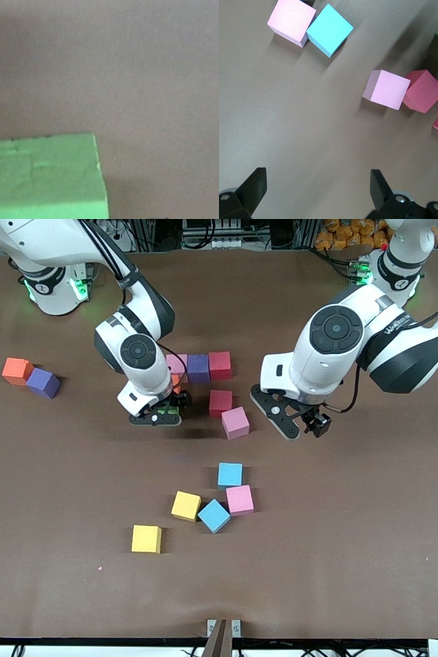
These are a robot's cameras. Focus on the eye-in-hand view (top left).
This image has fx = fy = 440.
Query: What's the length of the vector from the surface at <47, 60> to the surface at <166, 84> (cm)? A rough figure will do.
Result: 5 cm
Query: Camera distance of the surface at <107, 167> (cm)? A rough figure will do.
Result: 20 cm
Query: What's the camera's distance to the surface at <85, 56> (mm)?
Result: 184 mm
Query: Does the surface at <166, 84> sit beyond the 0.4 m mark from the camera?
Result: no
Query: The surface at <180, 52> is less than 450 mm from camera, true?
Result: yes
